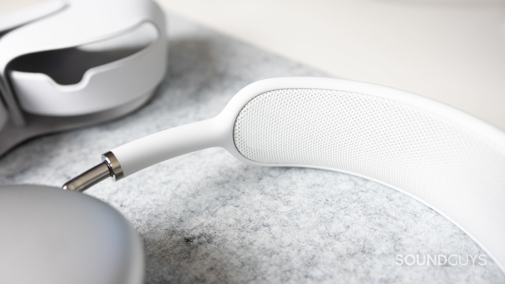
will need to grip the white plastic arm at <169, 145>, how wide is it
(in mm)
11 millimeters
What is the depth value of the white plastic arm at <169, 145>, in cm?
23.1 centimeters
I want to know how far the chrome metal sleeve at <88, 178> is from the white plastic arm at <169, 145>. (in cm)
3.4 centimeters
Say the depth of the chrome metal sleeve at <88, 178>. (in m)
0.217 meters
